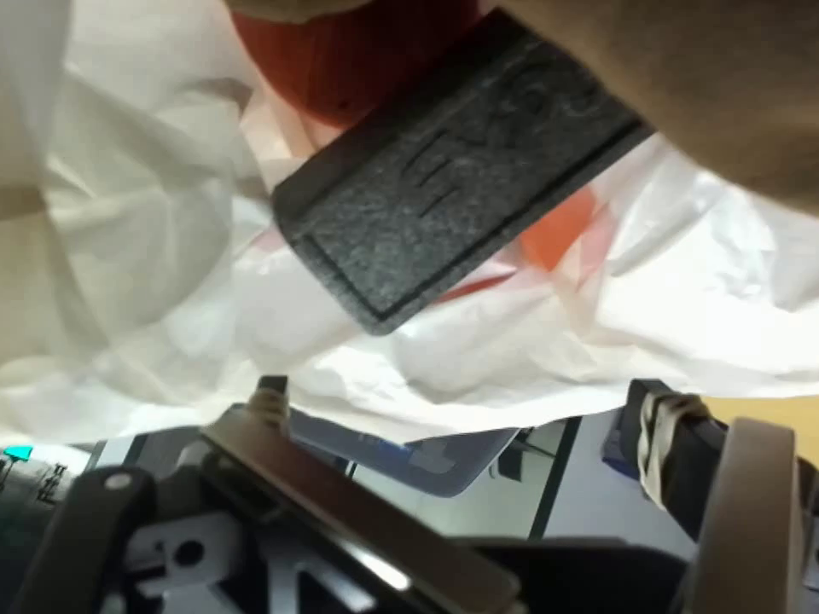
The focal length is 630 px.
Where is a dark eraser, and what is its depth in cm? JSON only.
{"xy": [461, 160], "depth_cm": 17.1}
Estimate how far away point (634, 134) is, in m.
0.173
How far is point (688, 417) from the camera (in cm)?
13.6
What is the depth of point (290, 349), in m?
0.219
